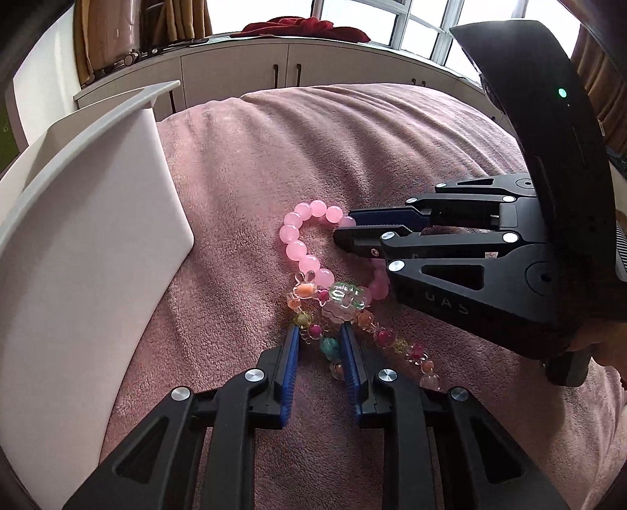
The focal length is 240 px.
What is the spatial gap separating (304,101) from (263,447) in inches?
13.28

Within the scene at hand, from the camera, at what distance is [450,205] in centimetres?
12.6

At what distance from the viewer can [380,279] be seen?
133mm

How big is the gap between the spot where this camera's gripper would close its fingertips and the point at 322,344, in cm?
2.0

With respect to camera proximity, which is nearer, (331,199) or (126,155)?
(126,155)

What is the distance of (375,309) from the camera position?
125 millimetres

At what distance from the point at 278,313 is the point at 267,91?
1.132 feet

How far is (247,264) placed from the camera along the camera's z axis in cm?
12.9

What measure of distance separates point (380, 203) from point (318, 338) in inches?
4.13

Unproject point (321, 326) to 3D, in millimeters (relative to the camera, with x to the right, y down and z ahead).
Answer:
(3, 27, 117)

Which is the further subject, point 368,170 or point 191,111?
point 191,111

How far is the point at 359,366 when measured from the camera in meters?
0.084

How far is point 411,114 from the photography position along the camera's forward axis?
257 millimetres

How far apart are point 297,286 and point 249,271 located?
28 millimetres

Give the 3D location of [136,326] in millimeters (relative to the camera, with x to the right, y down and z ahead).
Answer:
(-91, 28, 96)

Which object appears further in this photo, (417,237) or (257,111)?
(257,111)

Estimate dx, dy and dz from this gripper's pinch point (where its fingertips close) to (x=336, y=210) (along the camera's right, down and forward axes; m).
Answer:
(0.014, -0.075, 0.026)

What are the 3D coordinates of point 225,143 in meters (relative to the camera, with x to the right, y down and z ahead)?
(-0.082, -0.116, 0.186)

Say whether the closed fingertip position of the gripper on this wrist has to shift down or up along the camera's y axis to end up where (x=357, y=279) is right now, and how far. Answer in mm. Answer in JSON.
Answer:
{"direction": "up", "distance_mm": 30}

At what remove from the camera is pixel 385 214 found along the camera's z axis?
0.144 m

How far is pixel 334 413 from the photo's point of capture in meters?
0.095

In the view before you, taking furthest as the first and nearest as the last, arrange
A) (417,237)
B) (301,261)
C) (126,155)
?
(301,261) → (417,237) → (126,155)

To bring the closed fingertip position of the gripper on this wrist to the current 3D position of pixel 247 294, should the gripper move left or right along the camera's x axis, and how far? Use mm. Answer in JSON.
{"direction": "left", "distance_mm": 35}

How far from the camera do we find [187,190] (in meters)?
0.153

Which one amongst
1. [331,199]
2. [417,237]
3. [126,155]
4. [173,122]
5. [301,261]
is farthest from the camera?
[173,122]

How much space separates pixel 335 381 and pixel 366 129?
226mm

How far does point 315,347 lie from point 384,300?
4.6cm
